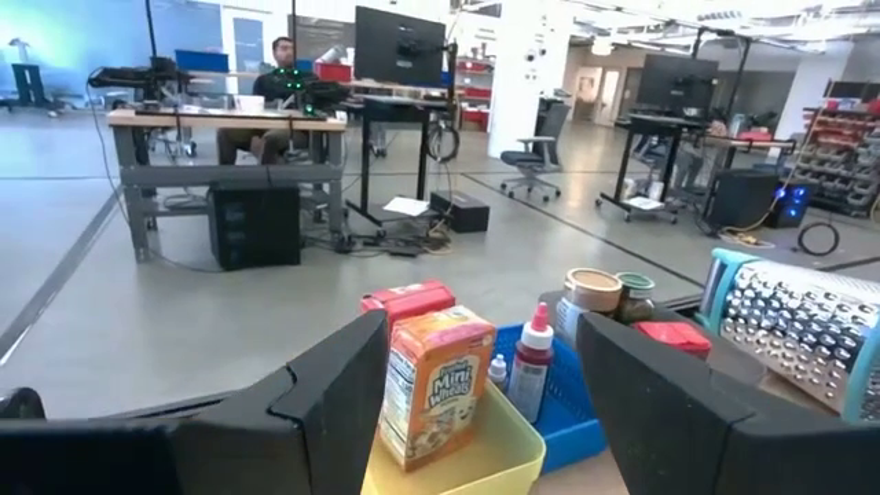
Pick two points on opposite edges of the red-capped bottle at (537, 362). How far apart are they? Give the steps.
True size ≈ 3.2 cm
Endpoints: (515, 358), (550, 365)
Apparent size = √((550 − 515)² + (365 − 358)²) = 36 px
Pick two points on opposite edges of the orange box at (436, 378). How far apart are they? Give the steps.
True size ≈ 12.9 cm
Endpoints: (422, 465), (448, 309)
Apparent size = √((448 − 422)² + (465 − 309)²) = 158 px
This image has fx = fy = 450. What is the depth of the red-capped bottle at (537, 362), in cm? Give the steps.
Depth = focal length × true size / apparent size = 450 × 3.2 / 36 = 40.0 cm
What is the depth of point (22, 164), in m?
3.83
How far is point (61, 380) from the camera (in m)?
1.62
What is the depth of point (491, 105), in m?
5.34
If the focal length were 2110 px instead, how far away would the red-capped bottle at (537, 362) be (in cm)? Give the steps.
Depth = focal length × true size / apparent size = 2110 × 3.2 / 36 = 187.6 cm
